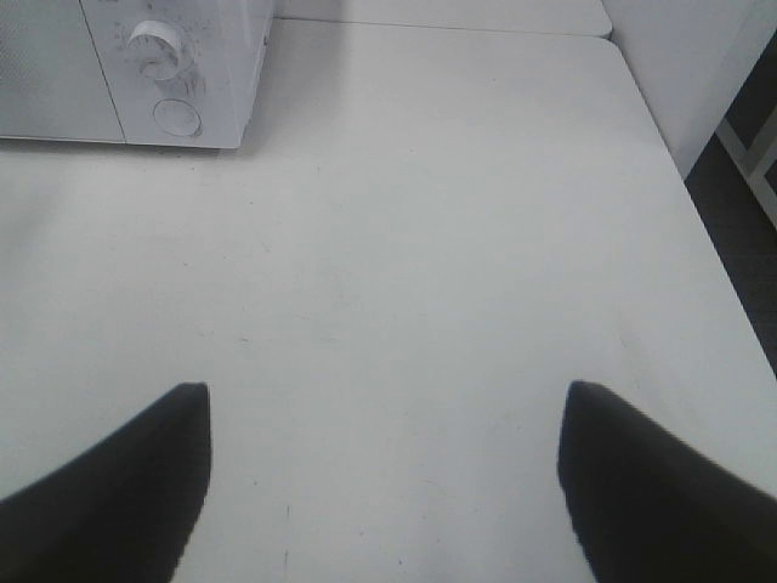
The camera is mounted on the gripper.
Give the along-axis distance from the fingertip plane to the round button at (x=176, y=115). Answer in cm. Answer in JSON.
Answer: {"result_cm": 39.5}
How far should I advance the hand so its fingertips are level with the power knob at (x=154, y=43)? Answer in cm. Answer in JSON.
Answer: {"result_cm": 34.5}
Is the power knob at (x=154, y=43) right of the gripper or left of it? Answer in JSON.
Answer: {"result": "left"}
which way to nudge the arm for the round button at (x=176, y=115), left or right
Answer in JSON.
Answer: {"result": "left"}
